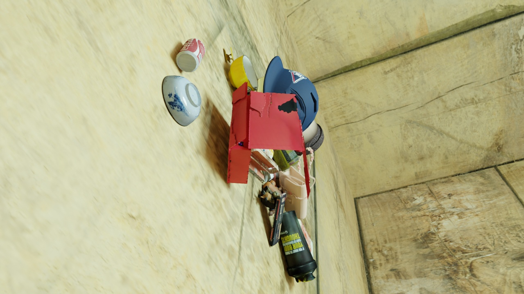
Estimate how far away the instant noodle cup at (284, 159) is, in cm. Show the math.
Opposite edges: (272, 157), (299, 157)
True size across the line of sight ~ 10.1 cm
Size in the image = 299 - 272 = 27 px
Focal length ~ 380 px
Depth = focal length * true size / size in the image = 380 * 10.1 / 27 = 142.1 cm
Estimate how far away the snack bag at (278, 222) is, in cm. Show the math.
Opposite edges: (282, 193), (273, 245)
True size across the line of sight ~ 16.1 cm
Size in the image = sqrt((282 - 273)**2 + (245 - 193)**2) = 53 px
Depth = focal length * true size / size in the image = 380 * 16.1 / 53 = 115.4 cm
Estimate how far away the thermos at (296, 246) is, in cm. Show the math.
Opposite edges: (284, 212), (306, 281)
True size across the line of sight ~ 23.2 cm
Size in the image = sqrt((306 - 284)**2 + (281 - 212)**2) = 72 px
Depth = focal length * true size / size in the image = 380 * 23.2 / 72 = 122.4 cm
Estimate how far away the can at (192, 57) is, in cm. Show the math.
Opposite edges: (199, 39), (182, 70)
True size across the line of sight ~ 8.4 cm
Size in the image = sqrt((199 - 182)**2 + (70 - 39)**2) = 35 px
Depth = focal length * true size / size in the image = 380 * 8.4 / 35 = 91.2 cm
